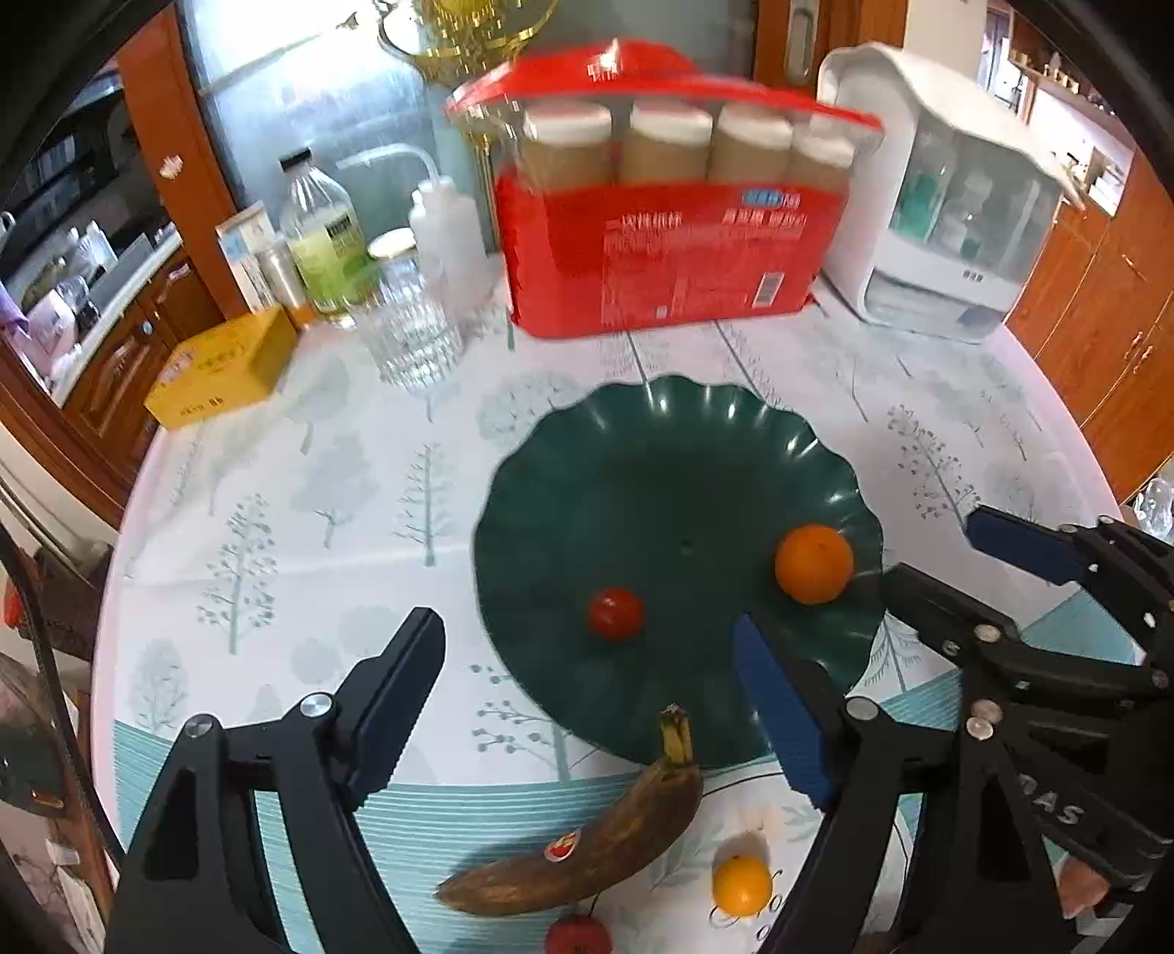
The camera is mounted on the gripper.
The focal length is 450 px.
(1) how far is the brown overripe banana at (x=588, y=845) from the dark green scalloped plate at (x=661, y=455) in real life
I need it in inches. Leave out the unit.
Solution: 9.1
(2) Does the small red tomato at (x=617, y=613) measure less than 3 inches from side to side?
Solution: yes
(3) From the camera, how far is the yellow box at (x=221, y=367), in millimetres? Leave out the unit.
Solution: 318
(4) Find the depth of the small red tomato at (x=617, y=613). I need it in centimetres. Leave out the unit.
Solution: 21.9
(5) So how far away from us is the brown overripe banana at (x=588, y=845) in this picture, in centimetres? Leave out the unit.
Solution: 15.8
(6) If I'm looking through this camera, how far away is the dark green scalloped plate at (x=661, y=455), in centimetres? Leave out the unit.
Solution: 29.1
